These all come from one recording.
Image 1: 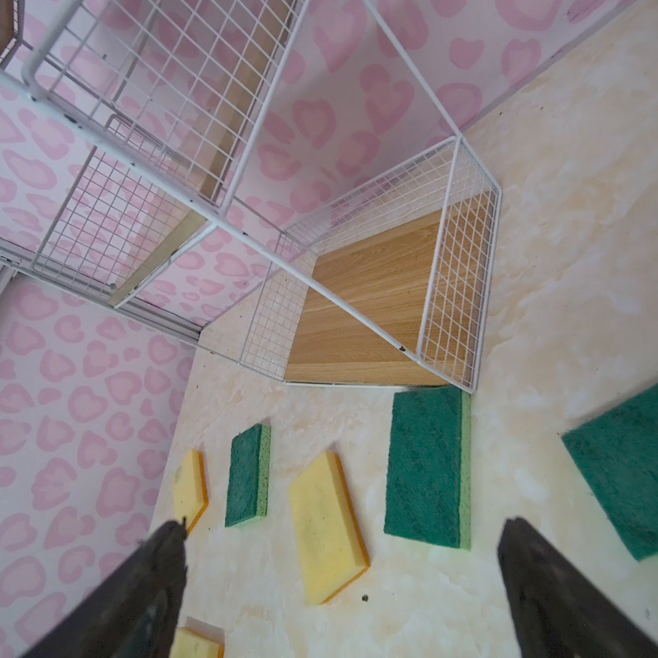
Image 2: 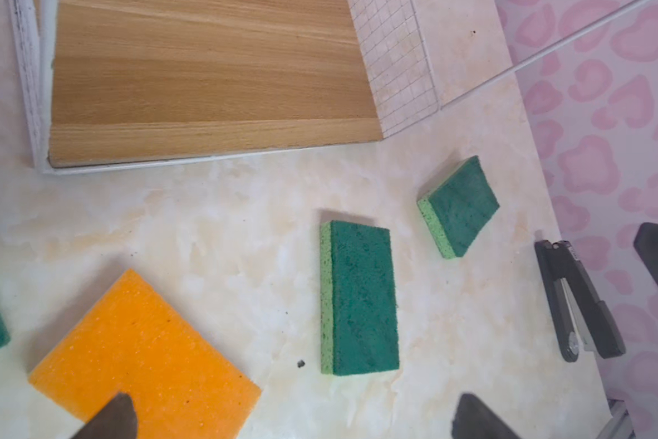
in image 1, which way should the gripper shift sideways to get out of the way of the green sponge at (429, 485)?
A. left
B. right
A
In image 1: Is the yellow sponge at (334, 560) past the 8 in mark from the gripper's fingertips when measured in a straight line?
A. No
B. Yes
B
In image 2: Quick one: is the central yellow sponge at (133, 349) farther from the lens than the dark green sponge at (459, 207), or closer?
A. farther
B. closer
B
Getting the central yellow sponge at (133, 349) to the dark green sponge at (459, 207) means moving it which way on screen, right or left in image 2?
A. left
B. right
B
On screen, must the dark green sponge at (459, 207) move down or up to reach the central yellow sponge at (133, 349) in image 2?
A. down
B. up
A
